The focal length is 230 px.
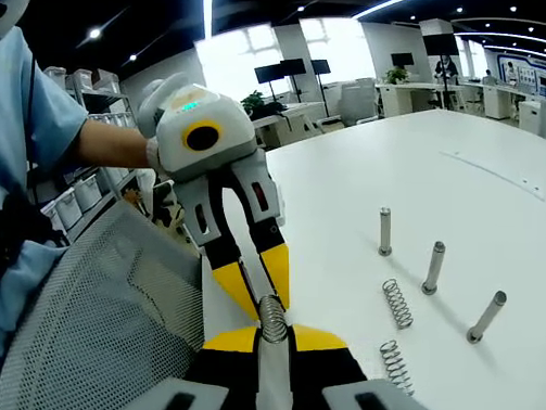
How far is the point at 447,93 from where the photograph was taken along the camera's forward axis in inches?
95.83

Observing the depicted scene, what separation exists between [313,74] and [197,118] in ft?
16.201

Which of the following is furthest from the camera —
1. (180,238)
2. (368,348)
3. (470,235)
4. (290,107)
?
(290,107)

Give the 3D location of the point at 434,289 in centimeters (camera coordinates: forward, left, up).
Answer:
(17.7, -16.2, -8.1)

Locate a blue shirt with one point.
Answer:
(0, 136)

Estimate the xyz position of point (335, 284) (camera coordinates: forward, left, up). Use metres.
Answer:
(0.233, -0.069, -0.086)

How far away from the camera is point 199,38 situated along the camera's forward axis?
3.568m

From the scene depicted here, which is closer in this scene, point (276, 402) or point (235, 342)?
point (235, 342)

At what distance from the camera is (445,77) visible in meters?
2.270

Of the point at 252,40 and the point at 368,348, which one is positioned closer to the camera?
the point at 368,348

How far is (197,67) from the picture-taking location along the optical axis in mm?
3853

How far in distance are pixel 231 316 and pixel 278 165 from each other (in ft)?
1.553

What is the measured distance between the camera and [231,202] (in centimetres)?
50.2

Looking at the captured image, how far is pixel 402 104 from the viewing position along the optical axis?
9.966ft

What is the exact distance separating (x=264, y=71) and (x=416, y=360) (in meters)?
4.589

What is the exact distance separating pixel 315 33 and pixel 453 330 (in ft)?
17.782

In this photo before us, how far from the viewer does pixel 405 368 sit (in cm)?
12.6

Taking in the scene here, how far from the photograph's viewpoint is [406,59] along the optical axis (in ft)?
13.080
